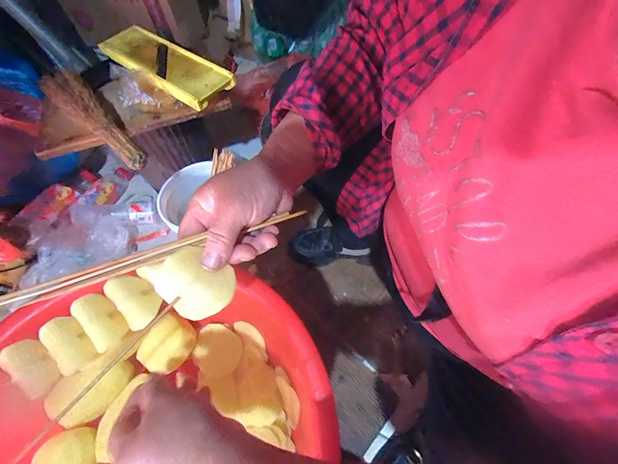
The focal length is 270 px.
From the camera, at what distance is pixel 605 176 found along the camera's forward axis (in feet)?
0.399

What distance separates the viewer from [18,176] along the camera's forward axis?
659mm

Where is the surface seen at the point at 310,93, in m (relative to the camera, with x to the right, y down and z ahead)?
(0.002, -0.133, 0.264)

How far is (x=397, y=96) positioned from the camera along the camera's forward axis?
8.53 inches

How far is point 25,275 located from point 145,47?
0.588 metres

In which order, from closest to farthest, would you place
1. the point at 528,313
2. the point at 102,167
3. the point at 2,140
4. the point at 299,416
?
the point at 528,313 < the point at 299,416 < the point at 2,140 < the point at 102,167

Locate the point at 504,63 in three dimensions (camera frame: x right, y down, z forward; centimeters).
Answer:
(10.7, -9.2, 15.0)

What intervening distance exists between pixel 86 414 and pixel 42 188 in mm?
693

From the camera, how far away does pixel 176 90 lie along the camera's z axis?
1.687ft

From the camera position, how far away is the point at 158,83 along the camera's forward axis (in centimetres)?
52.9

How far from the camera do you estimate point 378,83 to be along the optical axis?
283 mm

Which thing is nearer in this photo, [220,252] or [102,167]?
[220,252]

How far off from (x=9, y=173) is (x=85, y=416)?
0.653m

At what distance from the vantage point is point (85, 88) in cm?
51.7

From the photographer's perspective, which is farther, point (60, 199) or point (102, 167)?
point (102, 167)

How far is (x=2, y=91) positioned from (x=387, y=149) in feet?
2.619

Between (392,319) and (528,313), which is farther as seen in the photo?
(392,319)

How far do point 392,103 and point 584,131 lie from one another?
0.128 meters

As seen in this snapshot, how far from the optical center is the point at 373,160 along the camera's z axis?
0.362 metres

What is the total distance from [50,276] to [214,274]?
703 millimetres

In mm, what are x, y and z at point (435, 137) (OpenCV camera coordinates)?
(84, -63, 182)

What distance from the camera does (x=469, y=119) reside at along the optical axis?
0.540 ft

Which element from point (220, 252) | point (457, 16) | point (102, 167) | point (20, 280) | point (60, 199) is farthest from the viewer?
point (102, 167)
